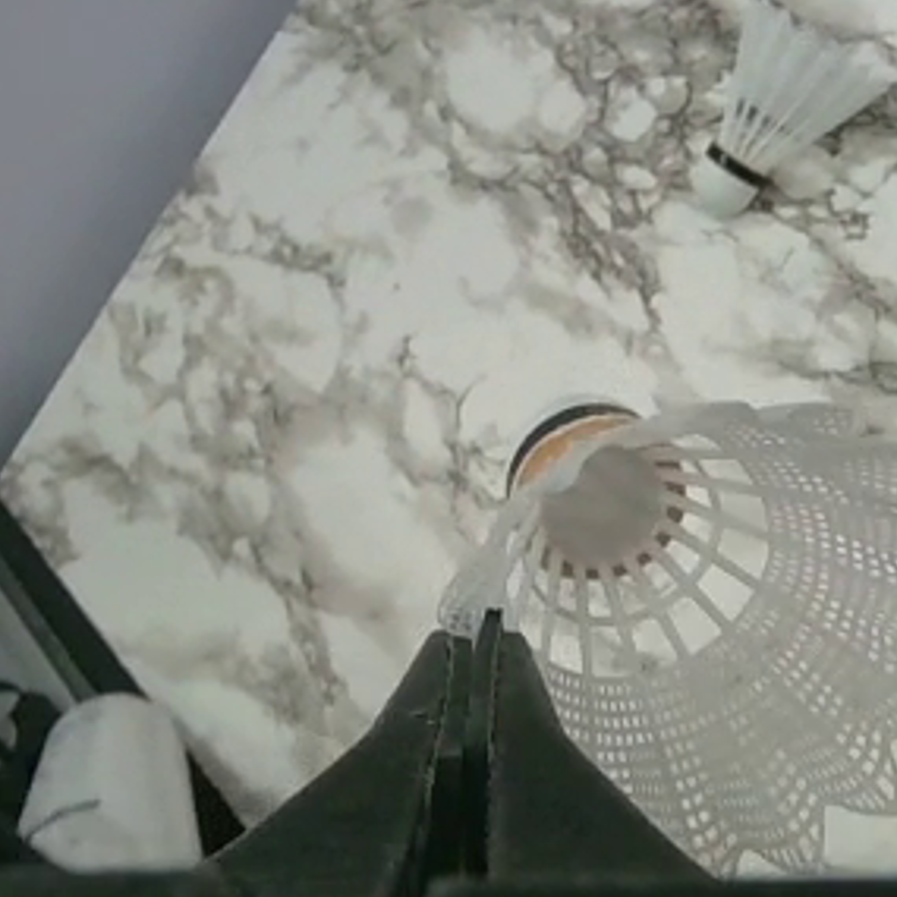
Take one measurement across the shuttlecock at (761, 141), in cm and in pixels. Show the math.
Real size ≈ 7.9 cm
Endpoints: (719, 214), (824, 35)
Size in the image = √((824 - 719)² + (214 - 35)²) = 208 px
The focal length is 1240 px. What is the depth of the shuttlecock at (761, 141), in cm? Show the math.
Distance from the camera = focal length · real size / size in the image = 1240 · 7.9 / 208 = 47.1 cm
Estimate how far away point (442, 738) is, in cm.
10.7
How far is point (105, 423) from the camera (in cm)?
71.6
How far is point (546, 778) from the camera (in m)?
0.10
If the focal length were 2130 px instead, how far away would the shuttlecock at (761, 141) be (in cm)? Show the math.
Distance from the camera = focal length · real size / size in the image = 2130 · 7.9 / 208 = 80.9 cm
